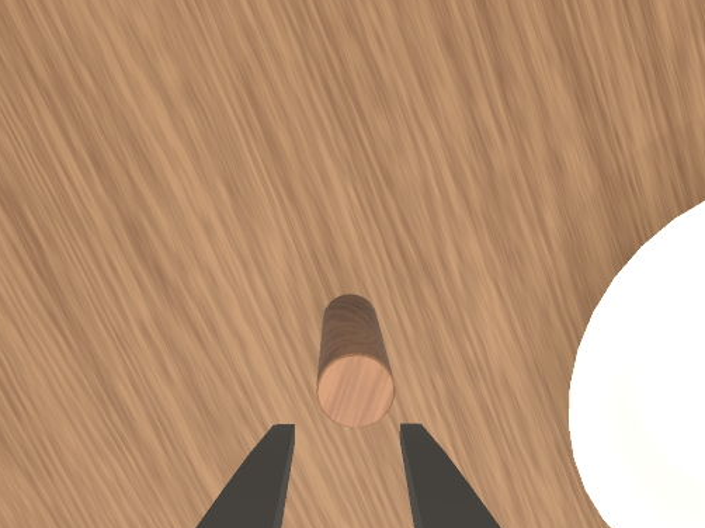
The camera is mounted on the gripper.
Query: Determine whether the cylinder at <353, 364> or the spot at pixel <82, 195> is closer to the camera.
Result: the cylinder at <353, 364>
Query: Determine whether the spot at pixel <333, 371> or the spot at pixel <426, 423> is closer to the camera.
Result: the spot at pixel <333, 371>
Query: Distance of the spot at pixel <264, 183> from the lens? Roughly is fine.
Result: around 25 cm
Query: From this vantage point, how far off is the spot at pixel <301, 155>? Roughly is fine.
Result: around 25 cm
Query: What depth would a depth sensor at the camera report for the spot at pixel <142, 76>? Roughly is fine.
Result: around 24 cm
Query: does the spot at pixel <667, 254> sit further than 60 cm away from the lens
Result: no
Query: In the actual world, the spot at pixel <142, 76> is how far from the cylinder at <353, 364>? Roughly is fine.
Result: around 16 cm
